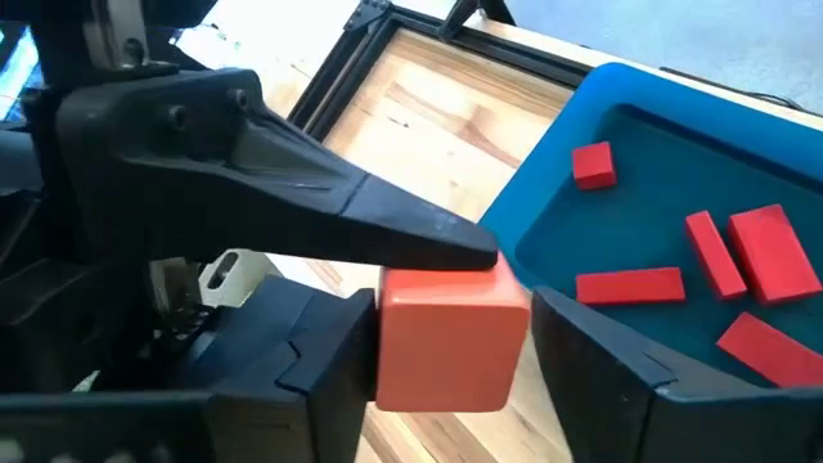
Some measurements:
If someone said the camera shows the red block at (x=764, y=238) on the gripper's right, would you disagree or agree?
a. agree
b. disagree
Answer:
a
Is the orange-red block at (x=453, y=313) the wrong answer to 'which is more to the left in this image, the orange-red block at (x=453, y=313) or the red block at (x=764, y=238)?'
a. yes
b. no
Answer:
b
When a scanner sweeps this picture from top to bottom, does it reach the red block at (x=764, y=238) earlier than the orange-red block at (x=453, y=313)?
a. no
b. yes
Answer:
b
